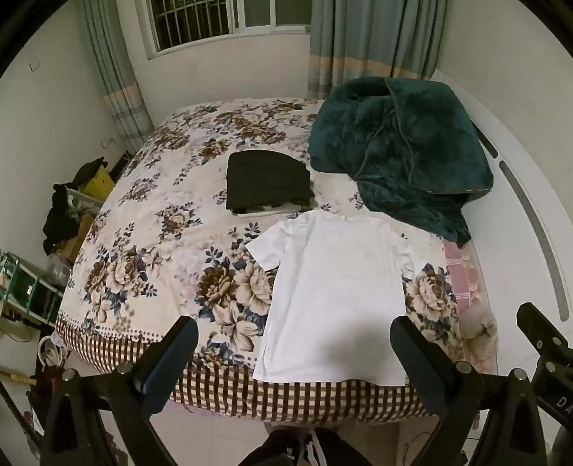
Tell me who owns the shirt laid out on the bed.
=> I can't tell who owns the shirt from the photo.
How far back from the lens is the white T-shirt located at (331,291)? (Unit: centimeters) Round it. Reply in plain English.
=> I'd say 71cm.
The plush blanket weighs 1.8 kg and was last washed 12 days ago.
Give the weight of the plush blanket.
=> 1.8 kg
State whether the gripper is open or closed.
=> It is open.
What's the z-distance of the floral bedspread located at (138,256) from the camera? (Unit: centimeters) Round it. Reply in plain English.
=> It's roughly 80cm from the lens.
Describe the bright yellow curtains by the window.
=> The curtains are grey-blue, not yellow.
